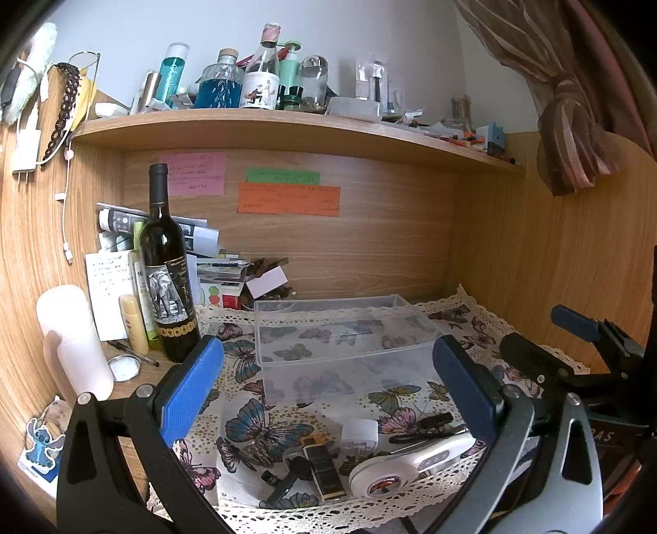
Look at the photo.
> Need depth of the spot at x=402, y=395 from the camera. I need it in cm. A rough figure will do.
29 centimetres
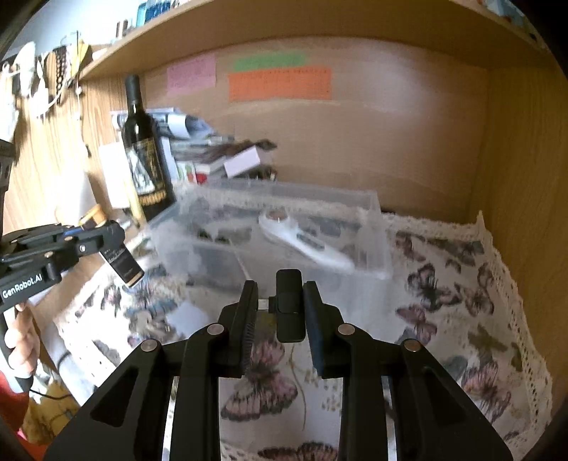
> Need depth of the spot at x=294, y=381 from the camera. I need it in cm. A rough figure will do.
15 centimetres
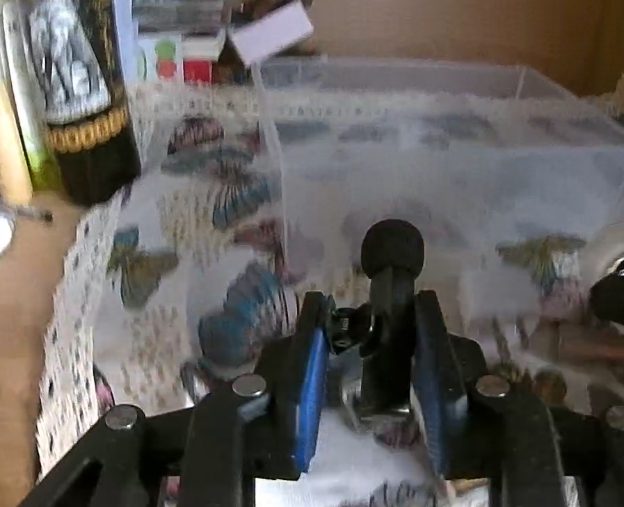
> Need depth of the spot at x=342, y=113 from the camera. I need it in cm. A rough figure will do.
38 centimetres
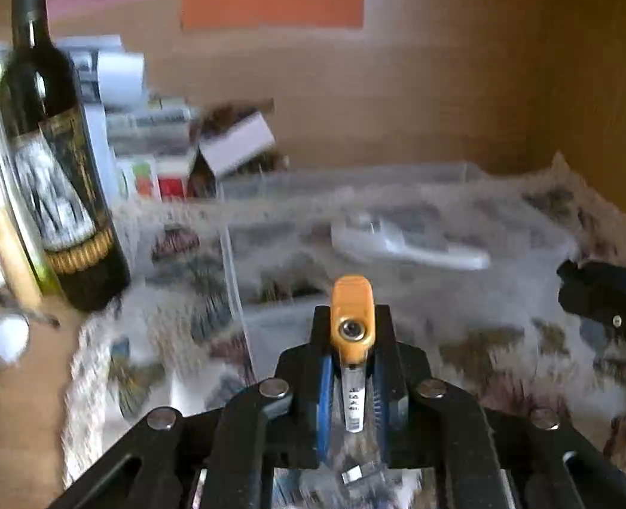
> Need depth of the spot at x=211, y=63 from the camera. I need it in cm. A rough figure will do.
35 centimetres
